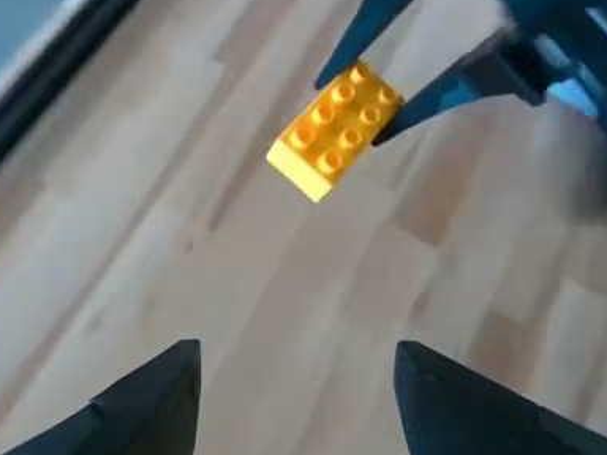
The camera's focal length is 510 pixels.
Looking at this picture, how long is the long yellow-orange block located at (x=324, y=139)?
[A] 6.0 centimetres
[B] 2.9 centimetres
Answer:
[A] 6.0 centimetres
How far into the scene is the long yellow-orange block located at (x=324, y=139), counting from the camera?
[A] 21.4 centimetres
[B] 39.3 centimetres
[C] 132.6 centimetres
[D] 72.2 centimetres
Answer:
[A] 21.4 centimetres
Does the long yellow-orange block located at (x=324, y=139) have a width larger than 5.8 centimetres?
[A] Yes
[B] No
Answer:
[B] No
